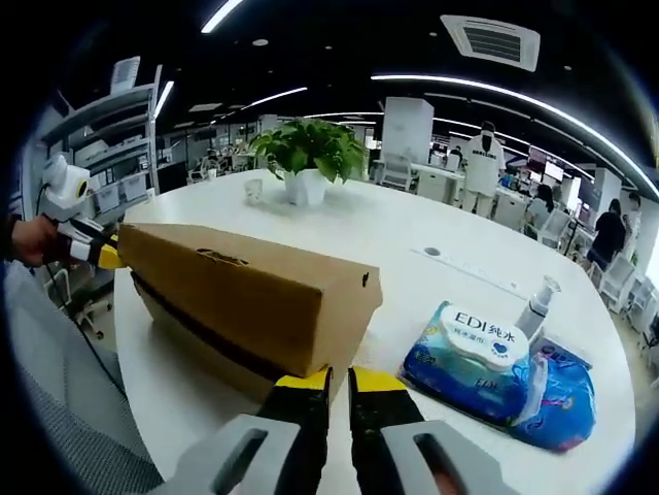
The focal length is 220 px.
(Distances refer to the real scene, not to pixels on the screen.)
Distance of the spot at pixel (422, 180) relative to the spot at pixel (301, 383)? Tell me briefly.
approx 10.9 ft
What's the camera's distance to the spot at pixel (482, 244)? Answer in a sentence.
Its depth is about 1.8 ft.
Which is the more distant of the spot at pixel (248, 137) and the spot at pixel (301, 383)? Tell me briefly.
Farther: the spot at pixel (248, 137)
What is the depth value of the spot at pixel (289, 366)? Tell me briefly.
0.3 ft or so.
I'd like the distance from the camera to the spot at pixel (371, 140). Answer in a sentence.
I'd say 17.8 ft.
